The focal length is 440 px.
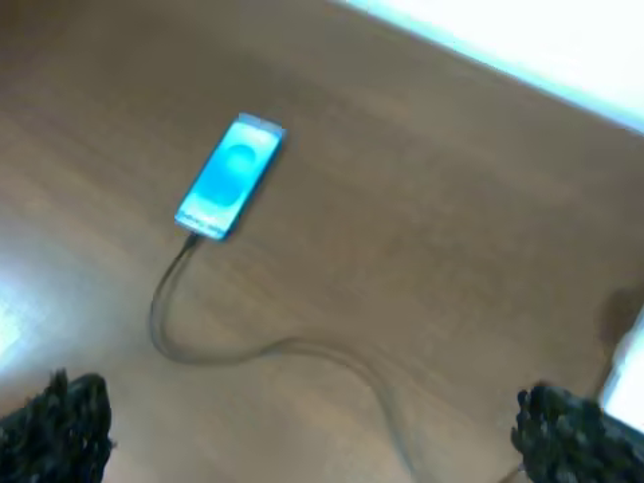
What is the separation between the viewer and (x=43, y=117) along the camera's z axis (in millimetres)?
615

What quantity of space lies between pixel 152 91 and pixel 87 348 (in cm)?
35.7

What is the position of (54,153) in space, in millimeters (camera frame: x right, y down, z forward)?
(-368, -121, 593)

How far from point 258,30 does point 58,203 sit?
0.37 metres

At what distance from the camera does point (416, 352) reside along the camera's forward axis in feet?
1.55

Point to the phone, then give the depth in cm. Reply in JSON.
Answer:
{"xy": [231, 175], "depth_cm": 55.2}

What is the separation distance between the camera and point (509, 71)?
584mm

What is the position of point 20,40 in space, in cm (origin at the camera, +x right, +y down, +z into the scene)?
(-46.7, -31.2, 66.7)

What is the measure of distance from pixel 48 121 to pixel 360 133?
440 millimetres

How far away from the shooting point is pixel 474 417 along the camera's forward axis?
44.9cm

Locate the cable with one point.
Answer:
(297, 352)

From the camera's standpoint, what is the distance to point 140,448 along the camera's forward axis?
0.46 metres

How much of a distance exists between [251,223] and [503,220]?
0.30 meters

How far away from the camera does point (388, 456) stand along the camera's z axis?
443 millimetres

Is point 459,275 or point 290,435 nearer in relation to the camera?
point 290,435

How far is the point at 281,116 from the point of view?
23.09 inches

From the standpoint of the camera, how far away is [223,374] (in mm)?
481

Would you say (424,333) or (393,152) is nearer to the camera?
(424,333)

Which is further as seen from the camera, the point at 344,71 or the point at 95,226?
the point at 344,71
